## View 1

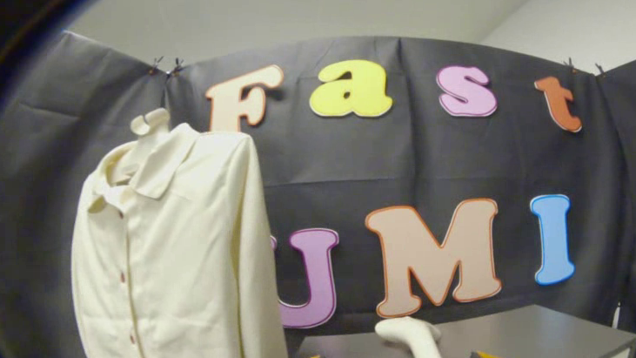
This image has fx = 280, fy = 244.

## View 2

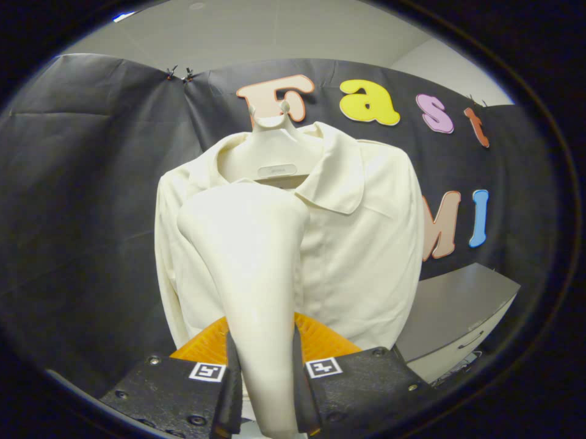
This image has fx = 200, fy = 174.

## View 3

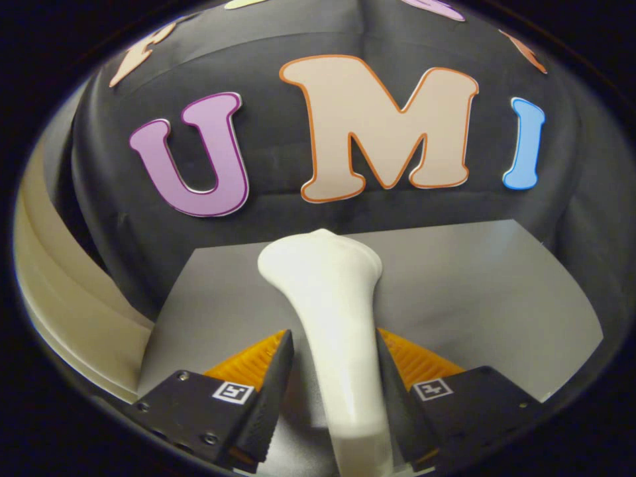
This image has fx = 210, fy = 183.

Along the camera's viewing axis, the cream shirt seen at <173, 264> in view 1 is 29 centimeters out.
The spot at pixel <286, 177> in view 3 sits 34 centimeters from the camera.
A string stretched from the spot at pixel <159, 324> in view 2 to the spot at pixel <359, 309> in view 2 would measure 54 centimeters.
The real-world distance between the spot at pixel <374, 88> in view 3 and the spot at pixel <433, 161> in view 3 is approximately 17 centimeters.
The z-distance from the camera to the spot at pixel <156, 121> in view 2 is 43 centimeters.
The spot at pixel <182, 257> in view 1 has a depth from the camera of 29 centimeters.
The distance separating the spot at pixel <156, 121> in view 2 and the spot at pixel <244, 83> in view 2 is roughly 36 centimeters.
